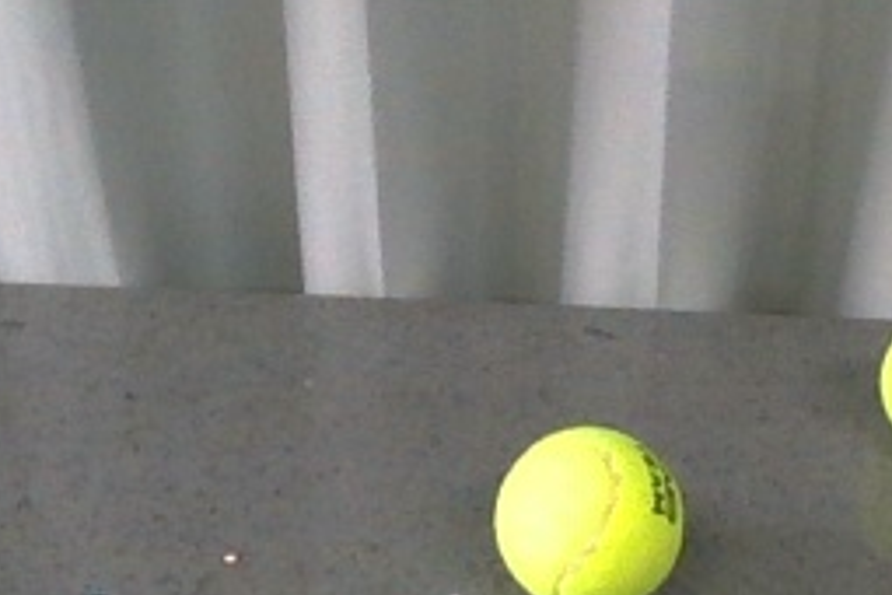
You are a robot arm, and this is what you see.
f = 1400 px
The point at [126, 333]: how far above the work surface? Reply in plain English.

It's 0.0 centimeters up.

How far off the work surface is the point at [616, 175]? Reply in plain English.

Its height is 7.0 centimeters.

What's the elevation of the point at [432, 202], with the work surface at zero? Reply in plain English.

It's 5.0 centimeters up.

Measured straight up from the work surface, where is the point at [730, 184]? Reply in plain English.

Its height is 6.7 centimeters.

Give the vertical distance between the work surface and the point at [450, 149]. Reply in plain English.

Its height is 7.6 centimeters.

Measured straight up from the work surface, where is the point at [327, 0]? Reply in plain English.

Its height is 15.3 centimeters.

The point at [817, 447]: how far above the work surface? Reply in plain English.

It's 0.0 centimeters up.

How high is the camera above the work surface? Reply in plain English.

The camera is at 34.0 centimeters.

